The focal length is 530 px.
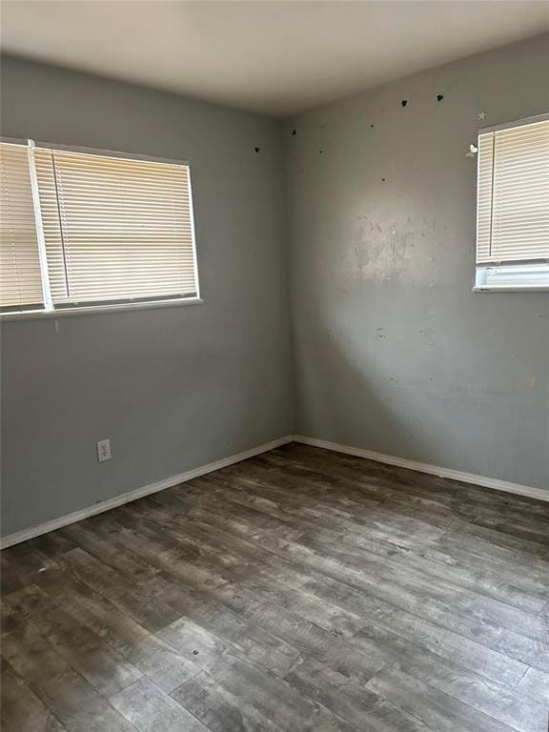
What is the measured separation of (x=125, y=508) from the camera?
10.1 feet

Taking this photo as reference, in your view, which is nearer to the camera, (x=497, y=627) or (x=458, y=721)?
(x=458, y=721)

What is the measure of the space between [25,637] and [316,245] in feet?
9.46

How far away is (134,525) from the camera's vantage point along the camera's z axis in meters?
2.85

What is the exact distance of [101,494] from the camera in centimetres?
304

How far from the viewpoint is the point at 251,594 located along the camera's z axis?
86.2 inches

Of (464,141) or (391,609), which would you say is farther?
(464,141)

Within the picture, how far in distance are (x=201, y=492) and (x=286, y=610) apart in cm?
130

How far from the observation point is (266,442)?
4.00 metres

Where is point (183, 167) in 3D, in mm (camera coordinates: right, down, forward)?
(-567, -1238, 3279)

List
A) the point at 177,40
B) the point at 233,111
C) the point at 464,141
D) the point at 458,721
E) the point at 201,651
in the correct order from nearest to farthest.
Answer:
the point at 458,721 < the point at 201,651 < the point at 177,40 < the point at 464,141 < the point at 233,111

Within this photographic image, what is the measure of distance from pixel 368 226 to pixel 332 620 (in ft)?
7.90

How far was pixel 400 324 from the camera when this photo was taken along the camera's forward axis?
340cm

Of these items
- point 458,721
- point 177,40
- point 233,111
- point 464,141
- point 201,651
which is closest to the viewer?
point 458,721

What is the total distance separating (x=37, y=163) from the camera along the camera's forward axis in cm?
266

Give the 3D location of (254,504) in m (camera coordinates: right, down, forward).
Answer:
(-0.12, 0.80, 3.05)

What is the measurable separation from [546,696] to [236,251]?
9.64 ft

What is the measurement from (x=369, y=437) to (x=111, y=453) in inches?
68.4

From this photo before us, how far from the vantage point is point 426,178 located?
3.12 m

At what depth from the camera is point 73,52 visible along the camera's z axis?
8.23 feet

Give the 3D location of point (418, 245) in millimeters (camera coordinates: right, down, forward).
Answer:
(885, -739, 3225)

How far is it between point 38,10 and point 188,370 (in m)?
2.00

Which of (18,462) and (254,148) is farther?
(254,148)
